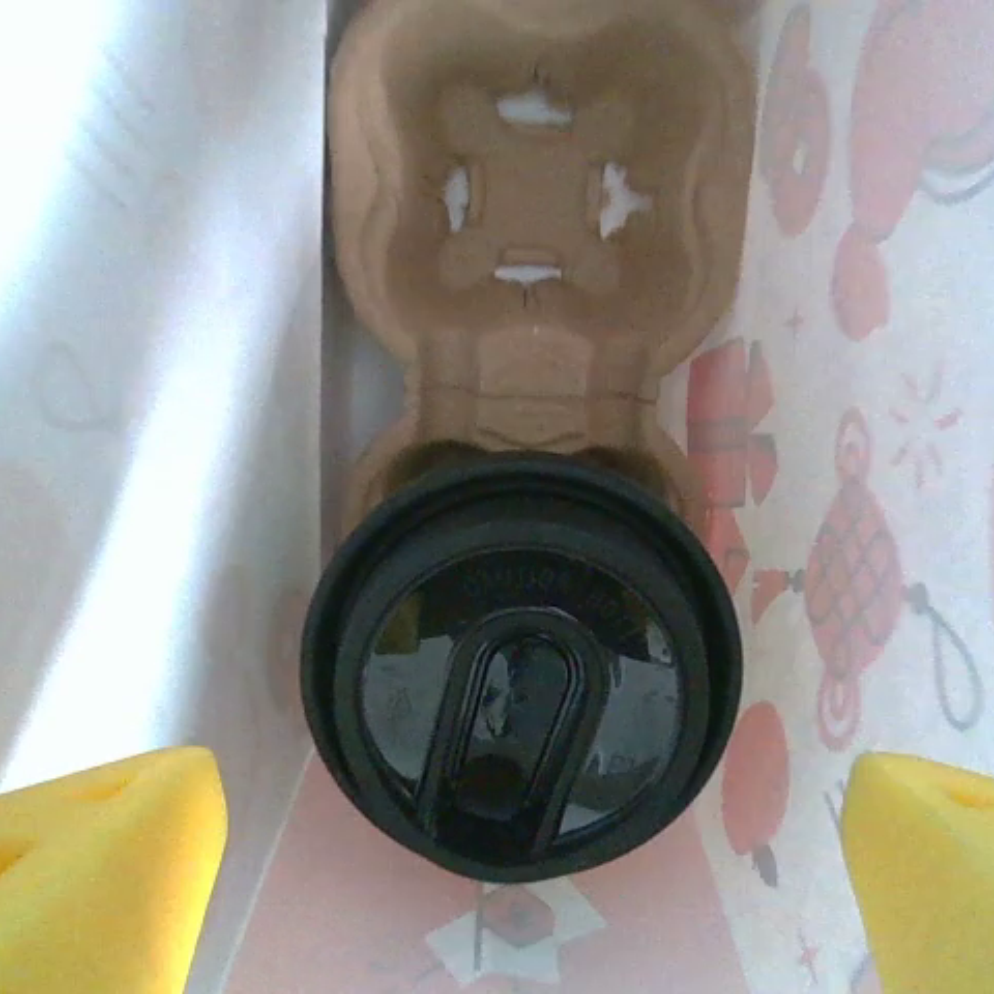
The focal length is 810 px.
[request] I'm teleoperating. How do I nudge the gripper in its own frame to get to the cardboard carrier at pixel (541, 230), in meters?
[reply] right by 0.002, up by 0.034, forward by 0.180
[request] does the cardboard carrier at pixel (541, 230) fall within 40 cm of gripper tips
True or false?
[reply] true
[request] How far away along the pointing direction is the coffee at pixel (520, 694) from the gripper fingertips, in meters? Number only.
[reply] 0.048
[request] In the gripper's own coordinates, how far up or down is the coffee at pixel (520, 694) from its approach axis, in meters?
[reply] down by 0.027
